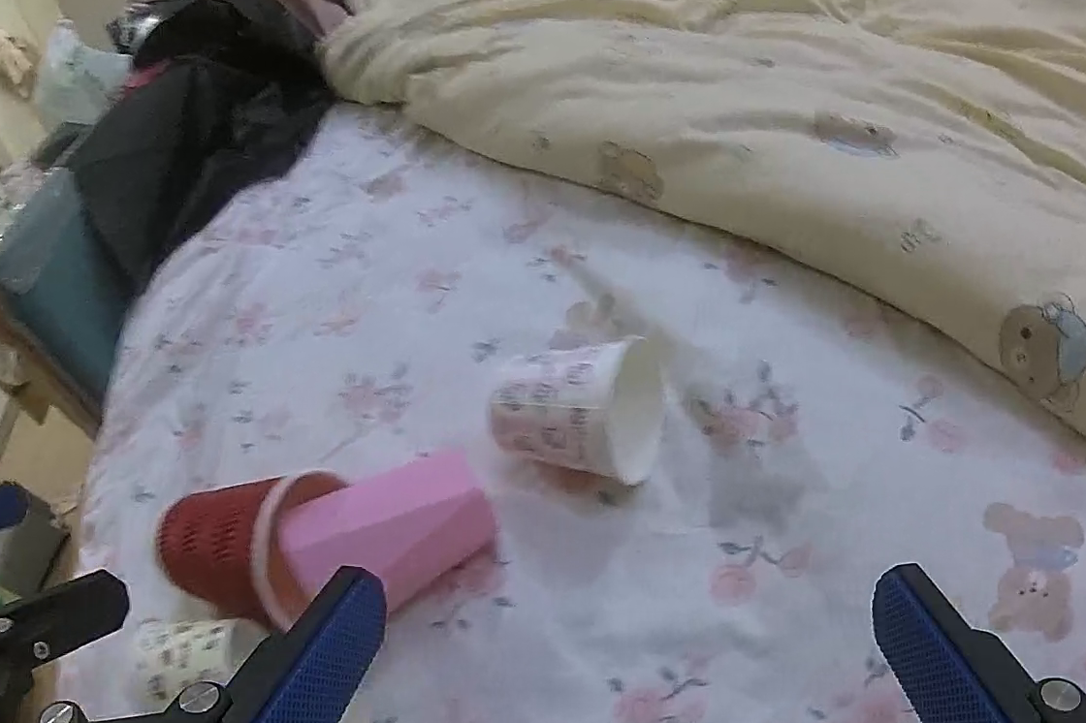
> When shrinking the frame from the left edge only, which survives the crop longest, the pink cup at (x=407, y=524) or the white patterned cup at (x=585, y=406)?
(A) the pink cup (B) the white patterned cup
B
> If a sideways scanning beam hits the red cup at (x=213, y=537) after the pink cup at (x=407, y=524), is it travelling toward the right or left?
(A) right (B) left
B
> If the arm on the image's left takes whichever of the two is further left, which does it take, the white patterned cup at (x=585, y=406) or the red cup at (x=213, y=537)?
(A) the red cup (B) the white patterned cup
A
